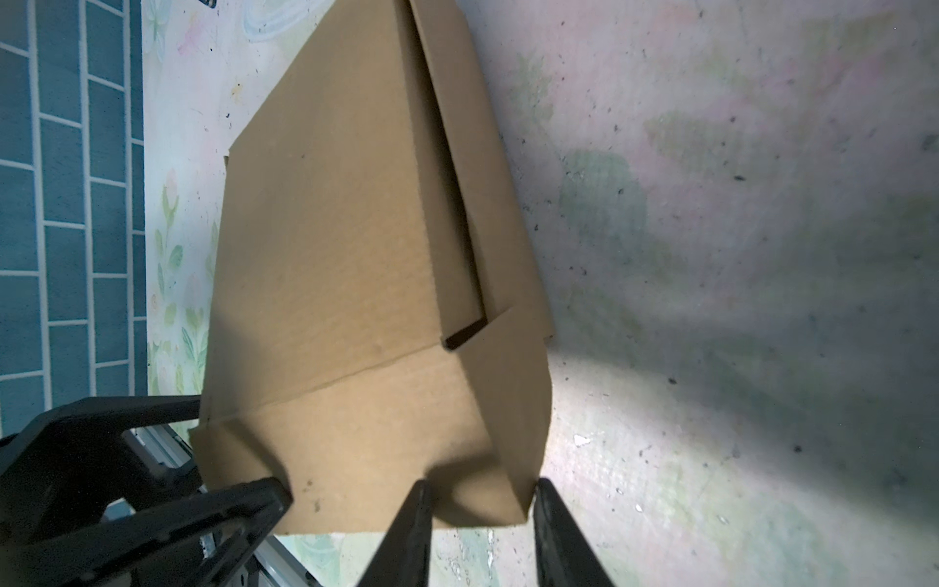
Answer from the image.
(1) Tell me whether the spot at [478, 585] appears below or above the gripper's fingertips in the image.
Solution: Below
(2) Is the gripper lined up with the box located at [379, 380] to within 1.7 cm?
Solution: Nope
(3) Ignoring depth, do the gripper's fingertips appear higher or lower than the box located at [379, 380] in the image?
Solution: Lower
